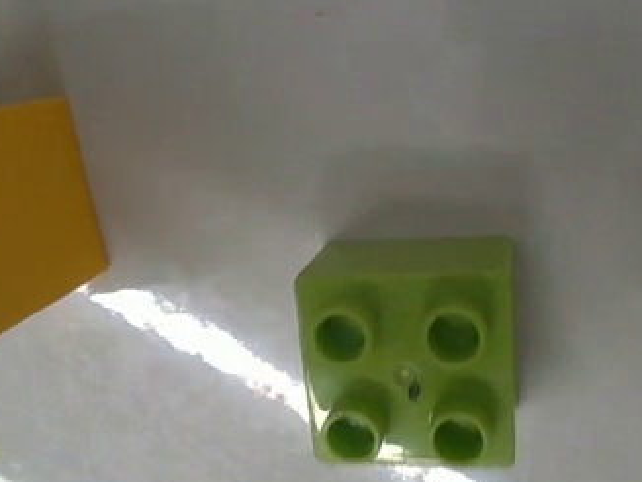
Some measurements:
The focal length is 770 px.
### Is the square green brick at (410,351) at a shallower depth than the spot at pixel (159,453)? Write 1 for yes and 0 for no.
1

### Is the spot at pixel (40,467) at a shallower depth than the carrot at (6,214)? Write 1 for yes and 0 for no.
0

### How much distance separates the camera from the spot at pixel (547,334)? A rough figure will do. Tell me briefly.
The spot at pixel (547,334) has a depth from the camera of 13 cm.

